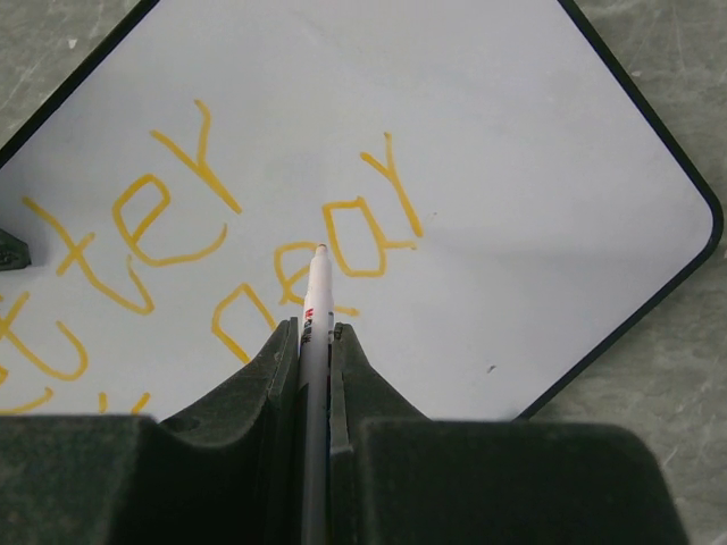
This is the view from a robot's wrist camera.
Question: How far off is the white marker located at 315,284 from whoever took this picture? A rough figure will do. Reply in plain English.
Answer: The white marker located at 315,284 appears at a camera distance of 166 mm.

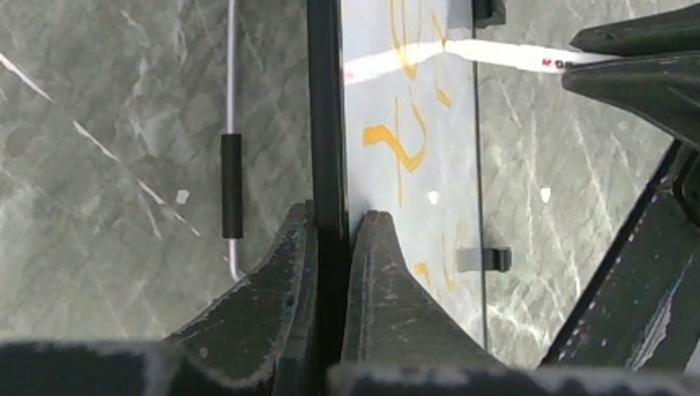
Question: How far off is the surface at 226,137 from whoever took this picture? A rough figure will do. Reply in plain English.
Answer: The surface at 226,137 appears at a camera distance of 358 mm.

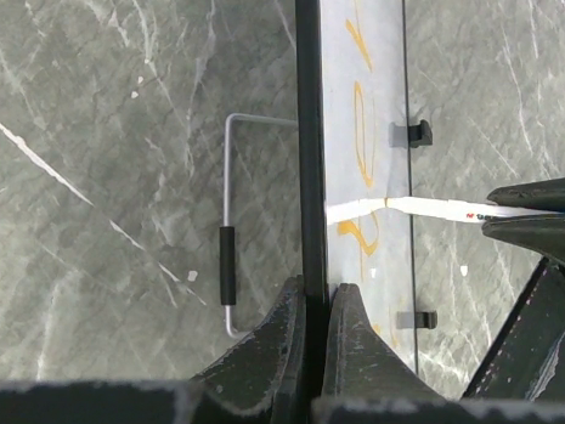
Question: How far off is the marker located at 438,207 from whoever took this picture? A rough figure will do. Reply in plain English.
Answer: The marker located at 438,207 appears at a camera distance of 248 mm.

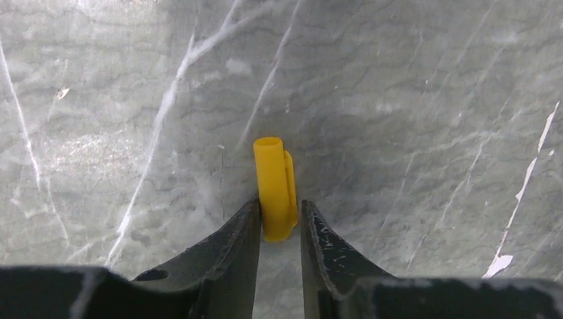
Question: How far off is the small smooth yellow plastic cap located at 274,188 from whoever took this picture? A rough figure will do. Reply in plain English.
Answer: The small smooth yellow plastic cap located at 274,188 appears at a camera distance of 142 mm.

